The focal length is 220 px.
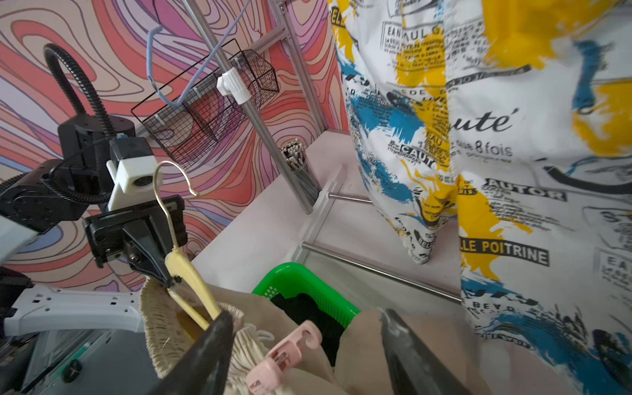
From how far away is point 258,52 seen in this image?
28.85 inches

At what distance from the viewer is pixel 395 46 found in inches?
9.40

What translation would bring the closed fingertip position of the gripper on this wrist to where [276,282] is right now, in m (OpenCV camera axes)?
(-0.060, 0.115, 0.368)

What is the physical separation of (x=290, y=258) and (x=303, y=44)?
2.263 feet

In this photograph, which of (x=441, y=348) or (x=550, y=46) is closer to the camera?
(x=550, y=46)

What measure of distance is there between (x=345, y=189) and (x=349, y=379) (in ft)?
1.528

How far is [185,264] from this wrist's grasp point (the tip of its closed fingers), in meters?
0.178

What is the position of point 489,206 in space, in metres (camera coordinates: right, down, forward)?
(0.219, 0.010, 0.261)

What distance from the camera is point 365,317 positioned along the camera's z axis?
1.098 ft

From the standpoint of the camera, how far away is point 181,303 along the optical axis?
24.3cm

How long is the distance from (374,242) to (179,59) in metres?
0.700

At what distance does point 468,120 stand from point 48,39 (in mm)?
793

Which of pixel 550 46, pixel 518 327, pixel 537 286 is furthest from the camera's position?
pixel 518 327

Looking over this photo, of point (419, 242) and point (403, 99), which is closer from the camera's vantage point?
point (403, 99)

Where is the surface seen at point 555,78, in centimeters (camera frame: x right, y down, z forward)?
(16.7, -7.3, 14.7)

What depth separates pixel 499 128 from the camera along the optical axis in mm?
197

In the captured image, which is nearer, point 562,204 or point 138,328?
point 562,204

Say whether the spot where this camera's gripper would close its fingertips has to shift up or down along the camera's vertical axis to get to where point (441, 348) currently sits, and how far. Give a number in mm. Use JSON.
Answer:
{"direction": "down", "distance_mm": 119}

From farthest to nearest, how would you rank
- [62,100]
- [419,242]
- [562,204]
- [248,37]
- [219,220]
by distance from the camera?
[219,220], [248,37], [62,100], [419,242], [562,204]

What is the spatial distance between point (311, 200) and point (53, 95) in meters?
0.646

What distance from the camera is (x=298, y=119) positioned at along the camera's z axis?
928 mm

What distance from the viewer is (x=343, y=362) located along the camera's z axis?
0.304 meters

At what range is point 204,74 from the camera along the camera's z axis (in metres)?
0.665

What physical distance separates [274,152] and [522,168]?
37.6 centimetres

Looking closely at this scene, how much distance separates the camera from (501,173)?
0.226m

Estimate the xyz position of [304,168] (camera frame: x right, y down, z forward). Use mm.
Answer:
(-3, -72, 591)

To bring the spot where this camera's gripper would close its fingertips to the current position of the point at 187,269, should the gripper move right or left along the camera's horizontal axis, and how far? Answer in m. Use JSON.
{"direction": "left", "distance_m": 0.117}
